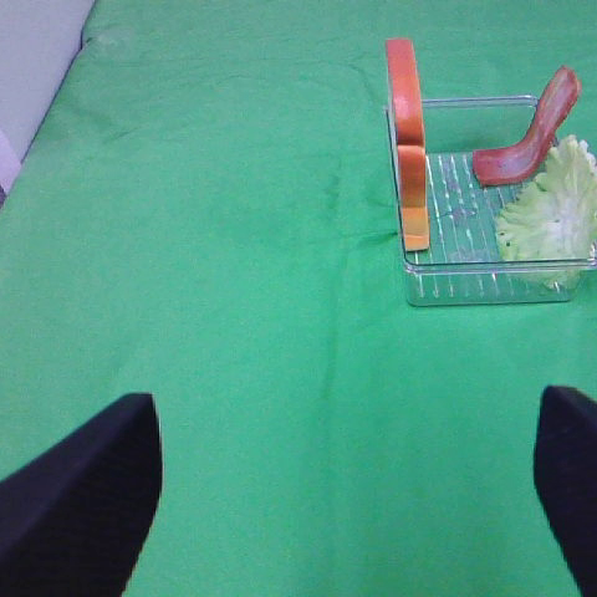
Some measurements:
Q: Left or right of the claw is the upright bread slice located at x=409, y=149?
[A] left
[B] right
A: [B] right
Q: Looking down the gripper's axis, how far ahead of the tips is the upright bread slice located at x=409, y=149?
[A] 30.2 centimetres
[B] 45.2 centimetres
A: [A] 30.2 centimetres
